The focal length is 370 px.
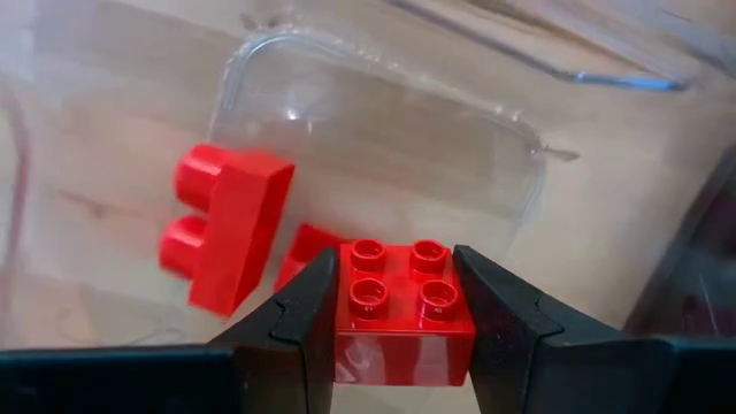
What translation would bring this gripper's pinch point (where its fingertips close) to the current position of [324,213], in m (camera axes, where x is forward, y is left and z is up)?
(0.066, 0.030, 0.015)

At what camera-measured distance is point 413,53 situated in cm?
15.5

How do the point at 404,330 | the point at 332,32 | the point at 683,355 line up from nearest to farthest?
the point at 683,355, the point at 404,330, the point at 332,32

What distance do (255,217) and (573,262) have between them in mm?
152

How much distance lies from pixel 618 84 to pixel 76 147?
23.8cm

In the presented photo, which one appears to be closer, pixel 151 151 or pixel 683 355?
pixel 683 355

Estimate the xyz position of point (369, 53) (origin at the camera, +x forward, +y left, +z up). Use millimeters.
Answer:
(155, -1, 63)

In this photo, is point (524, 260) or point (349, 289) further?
point (524, 260)

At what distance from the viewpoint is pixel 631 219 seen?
177mm

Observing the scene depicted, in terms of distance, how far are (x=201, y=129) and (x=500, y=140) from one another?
13.1cm

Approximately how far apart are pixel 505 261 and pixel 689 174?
91 millimetres

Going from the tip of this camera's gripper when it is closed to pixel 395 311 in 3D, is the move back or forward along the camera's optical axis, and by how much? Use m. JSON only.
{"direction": "back", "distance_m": 0.021}

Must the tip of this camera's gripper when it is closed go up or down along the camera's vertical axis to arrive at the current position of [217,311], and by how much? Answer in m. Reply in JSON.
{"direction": "down", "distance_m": 0.023}

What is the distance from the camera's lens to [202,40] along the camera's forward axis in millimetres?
153

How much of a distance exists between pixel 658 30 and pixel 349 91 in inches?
5.09

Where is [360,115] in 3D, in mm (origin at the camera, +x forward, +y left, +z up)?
(162, 3, 39)

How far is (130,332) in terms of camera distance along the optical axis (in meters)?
0.195

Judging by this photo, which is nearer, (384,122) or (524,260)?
(384,122)

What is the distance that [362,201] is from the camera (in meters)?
0.174

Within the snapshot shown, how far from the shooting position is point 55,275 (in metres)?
0.185

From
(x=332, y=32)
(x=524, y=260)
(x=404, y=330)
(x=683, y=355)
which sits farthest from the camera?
(x=524, y=260)

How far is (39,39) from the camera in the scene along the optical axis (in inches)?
6.00

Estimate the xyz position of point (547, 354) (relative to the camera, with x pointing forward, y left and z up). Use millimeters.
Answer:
(57, -28, -23)

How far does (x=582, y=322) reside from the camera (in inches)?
2.51

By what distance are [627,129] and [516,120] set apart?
0.163ft

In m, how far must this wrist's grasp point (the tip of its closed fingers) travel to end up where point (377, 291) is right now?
0.021

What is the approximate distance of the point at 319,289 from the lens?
3.08 inches
